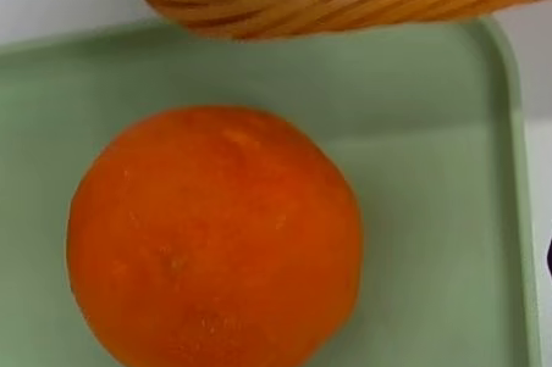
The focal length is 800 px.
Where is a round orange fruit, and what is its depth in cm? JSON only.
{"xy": [214, 235], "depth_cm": 17.3}
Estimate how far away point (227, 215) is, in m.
0.17
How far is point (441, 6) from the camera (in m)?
0.15
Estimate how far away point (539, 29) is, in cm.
23.1
